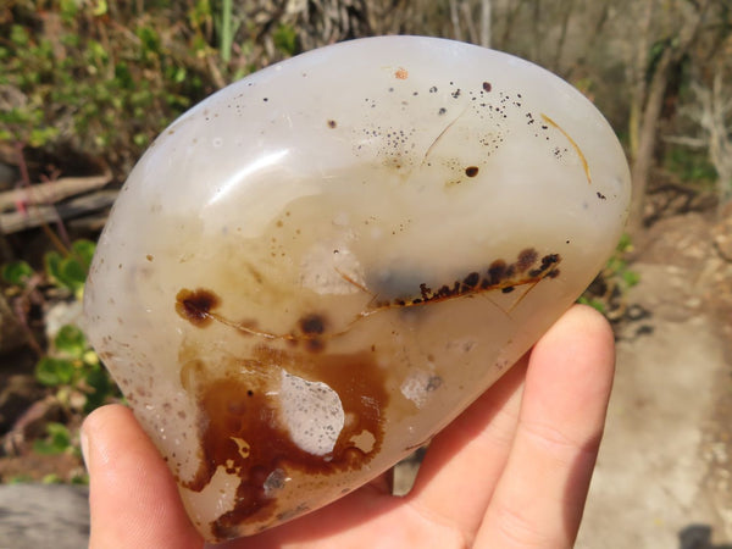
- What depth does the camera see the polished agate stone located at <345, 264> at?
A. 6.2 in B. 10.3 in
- A. 6.2 in
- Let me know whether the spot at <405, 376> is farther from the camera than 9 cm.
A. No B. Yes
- B. Yes
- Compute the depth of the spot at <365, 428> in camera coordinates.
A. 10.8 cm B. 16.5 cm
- B. 16.5 cm
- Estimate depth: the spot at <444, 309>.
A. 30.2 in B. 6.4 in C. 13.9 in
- B. 6.4 in
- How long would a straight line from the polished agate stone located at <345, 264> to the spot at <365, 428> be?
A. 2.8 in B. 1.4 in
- B. 1.4 in
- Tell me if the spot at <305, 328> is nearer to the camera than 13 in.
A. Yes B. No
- A. Yes
